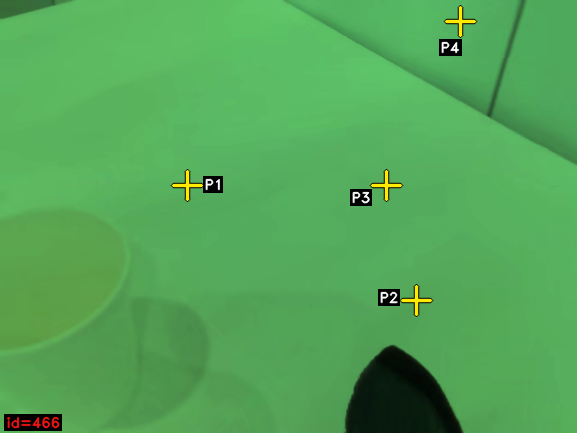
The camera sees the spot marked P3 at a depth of 37.7 centimetres.
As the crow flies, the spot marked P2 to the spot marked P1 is 17.4 centimetres.
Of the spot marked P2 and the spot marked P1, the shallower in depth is the spot marked P2.
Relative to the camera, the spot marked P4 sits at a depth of 42.4 centimetres.
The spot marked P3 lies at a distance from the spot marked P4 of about 15.1 centimetres.
